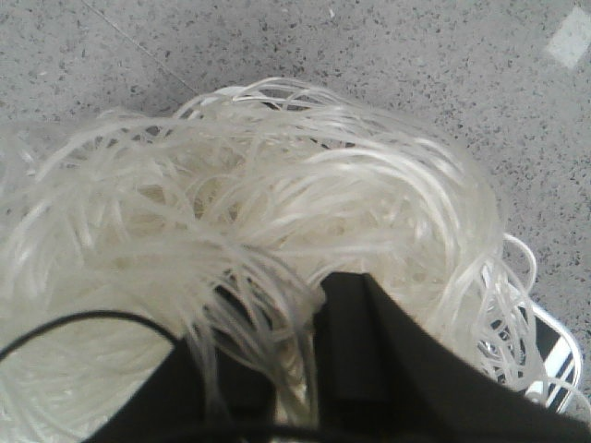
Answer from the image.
Input: Say the depth of the surface at (x=351, y=282).
Output: ~0.108 m
Input: distance from camera to the surface at (x=226, y=402)?
Output: ~0.075 m
Input: distance from camera to the surface at (x=174, y=334)?
Output: ~0.101 m
Input: What depth would a depth sensor at the camera report for the surface at (x=111, y=54)?
Output: ~0.230 m
Input: The surface at (x=455, y=239) is how far from the camera?
Output: ~0.149 m
Input: Who's closer to the camera, the surface at (x=478, y=77) or the surface at (x=213, y=143)?
Output: The surface at (x=213, y=143)
Input: Give the 3D distance separating the surface at (x=455, y=239) and the surface at (x=478, y=77).
Output: ~0.133 m
Input: Between the surface at (x=351, y=282) and the surface at (x=226, y=402), how far is it?
Output: ~0.043 m
